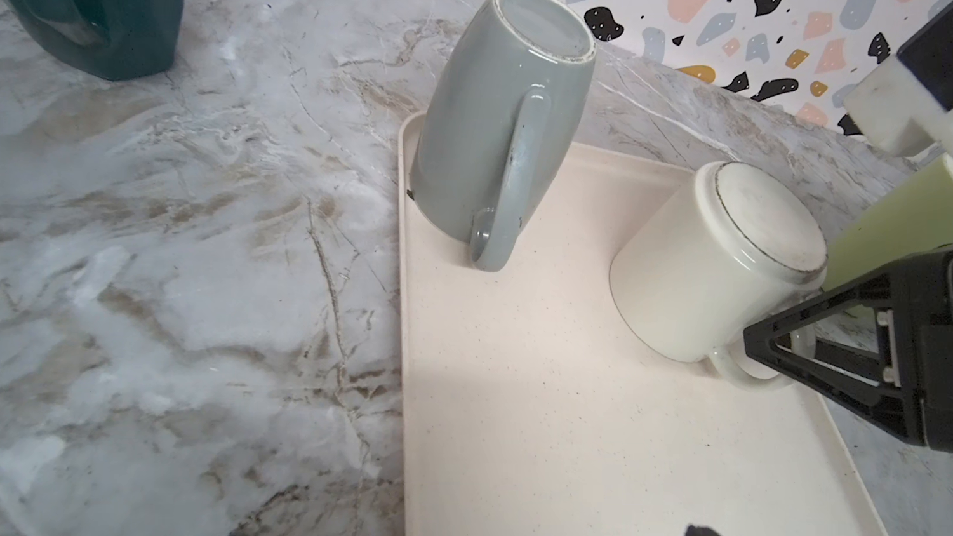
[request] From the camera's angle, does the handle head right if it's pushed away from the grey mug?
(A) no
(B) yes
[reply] (B) yes
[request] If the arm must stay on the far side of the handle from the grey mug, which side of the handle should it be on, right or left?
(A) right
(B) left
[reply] (A) right
